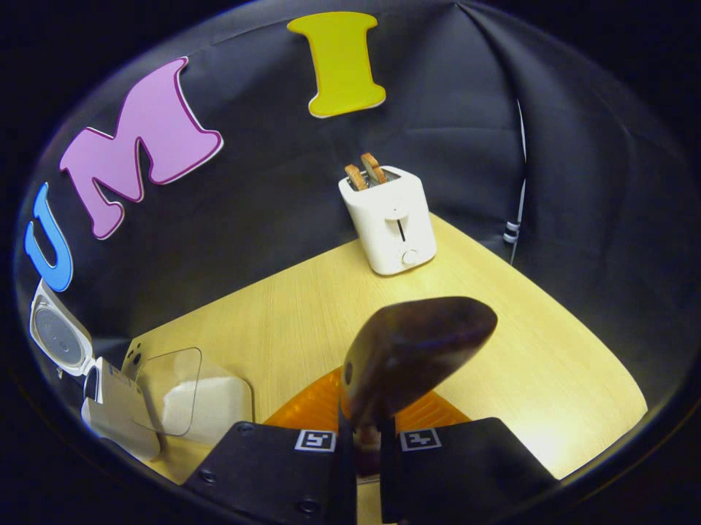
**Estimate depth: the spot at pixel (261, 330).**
16.0 inches.

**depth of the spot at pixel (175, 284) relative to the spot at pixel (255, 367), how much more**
5.2 inches.

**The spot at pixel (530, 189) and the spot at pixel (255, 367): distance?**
27.7 inches.

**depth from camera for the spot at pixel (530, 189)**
16.1 inches.

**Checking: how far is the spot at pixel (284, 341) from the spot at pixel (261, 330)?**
2.8 inches.

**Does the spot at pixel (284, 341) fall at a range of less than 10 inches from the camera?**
No.

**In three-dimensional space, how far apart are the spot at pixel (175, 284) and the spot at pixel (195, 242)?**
6.1 inches.

